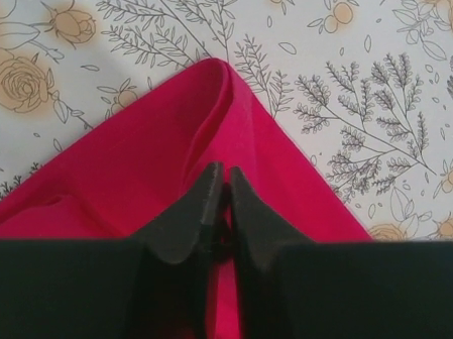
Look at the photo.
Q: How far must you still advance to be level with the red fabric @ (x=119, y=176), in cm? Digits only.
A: 3.1
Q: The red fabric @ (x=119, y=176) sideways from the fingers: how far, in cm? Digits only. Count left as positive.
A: 5.5
